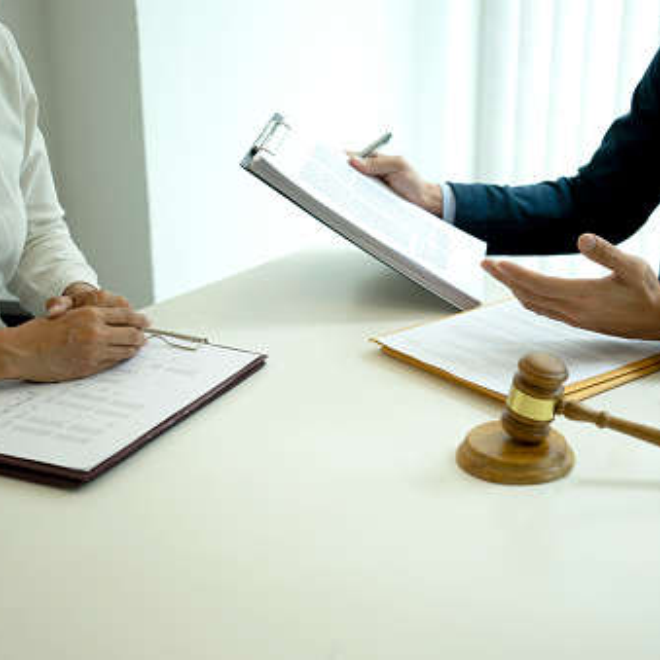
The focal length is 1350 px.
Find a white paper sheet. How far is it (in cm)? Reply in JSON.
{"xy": [80, 405], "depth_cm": 110.7}
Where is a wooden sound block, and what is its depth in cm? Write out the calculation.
Position in the image: (513, 456)
Opposite edges: (456, 452), (573, 462)
Span in the image = sqrt((573 - 456)^2 + (462 - 452)^2) = 117 px
Physical span: about 8.8 cm
Distance = focal length * physical span / span in the image = 1350 * 8.8 / 117 = 101.5 cm
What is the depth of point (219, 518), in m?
0.961
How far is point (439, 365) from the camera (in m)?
1.205
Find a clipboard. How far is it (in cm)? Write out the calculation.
Position in the image: (368, 213)
Opposite edges: (256, 139), (481, 289)
Span in the image = sqrt((481 - 256)^2 + (289 - 139)^2) = 270 px
Physical span: about 27.9 cm
Distance = focal length * physical span / span in the image = 1350 * 27.9 / 270 = 139.5 cm
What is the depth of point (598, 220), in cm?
167.9
